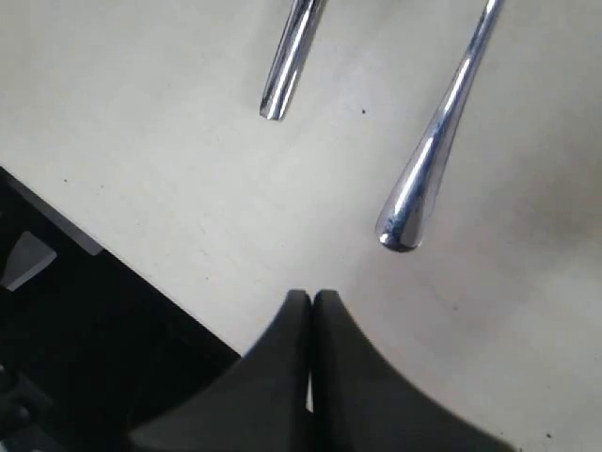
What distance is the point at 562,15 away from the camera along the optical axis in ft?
0.545

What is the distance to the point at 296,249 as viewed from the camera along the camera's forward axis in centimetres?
19.8

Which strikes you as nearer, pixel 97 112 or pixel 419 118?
pixel 419 118

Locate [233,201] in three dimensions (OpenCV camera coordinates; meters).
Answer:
(-0.029, -0.002, 0.201)

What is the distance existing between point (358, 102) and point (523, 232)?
0.080m

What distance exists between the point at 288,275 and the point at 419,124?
83mm

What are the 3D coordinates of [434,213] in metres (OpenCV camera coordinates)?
(0.053, 0.002, 0.184)

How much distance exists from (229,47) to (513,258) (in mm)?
141

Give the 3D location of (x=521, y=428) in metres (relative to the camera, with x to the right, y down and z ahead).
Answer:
(0.089, 0.089, 0.187)

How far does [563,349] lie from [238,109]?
0.526 ft

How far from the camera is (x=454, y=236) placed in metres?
0.183

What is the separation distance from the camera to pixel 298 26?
0.610 feet

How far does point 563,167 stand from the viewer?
0.564 ft

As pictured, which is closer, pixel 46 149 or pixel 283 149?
pixel 283 149

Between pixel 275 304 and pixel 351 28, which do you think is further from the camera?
pixel 275 304

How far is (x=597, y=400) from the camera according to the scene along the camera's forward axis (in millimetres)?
180

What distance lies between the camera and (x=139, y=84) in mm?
204

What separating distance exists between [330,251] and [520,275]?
0.074 meters

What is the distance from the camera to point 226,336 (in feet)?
0.689

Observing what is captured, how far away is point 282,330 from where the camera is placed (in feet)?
0.306

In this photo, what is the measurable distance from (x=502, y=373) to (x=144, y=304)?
30.3 centimetres
